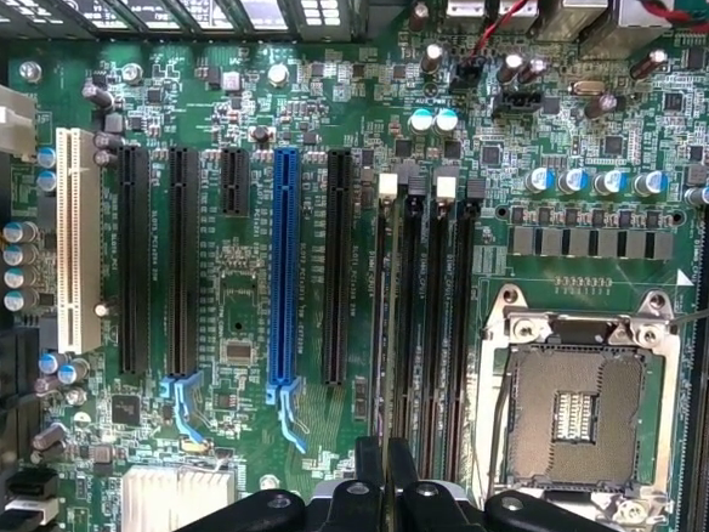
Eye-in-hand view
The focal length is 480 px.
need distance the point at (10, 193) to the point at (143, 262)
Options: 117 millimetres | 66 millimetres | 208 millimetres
66 millimetres
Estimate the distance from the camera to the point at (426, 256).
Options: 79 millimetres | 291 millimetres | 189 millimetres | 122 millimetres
189 millimetres
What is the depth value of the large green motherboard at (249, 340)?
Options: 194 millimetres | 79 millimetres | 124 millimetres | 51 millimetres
194 millimetres
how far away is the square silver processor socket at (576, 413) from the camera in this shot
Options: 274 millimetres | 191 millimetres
191 millimetres
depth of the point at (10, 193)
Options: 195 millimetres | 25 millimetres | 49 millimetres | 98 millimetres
195 millimetres
